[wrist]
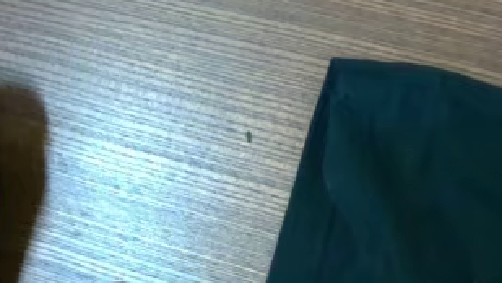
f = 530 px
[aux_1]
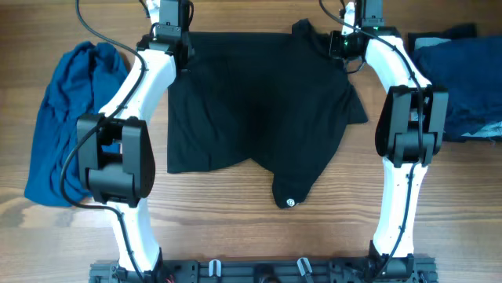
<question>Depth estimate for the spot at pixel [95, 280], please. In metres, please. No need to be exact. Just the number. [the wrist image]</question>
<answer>0.22</answer>
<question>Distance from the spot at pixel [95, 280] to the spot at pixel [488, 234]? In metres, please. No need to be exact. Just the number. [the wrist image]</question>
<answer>0.16</answer>
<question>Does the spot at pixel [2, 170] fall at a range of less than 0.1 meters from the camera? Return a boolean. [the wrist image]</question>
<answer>false</answer>
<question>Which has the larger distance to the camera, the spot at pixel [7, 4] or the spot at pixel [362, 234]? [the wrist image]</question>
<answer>spot at pixel [7, 4]</answer>
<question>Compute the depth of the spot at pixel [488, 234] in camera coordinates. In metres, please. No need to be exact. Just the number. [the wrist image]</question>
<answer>0.20</answer>
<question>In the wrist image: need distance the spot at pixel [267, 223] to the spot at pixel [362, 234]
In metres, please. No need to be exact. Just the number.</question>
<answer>0.04</answer>
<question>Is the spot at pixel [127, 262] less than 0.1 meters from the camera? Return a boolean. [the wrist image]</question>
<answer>false</answer>
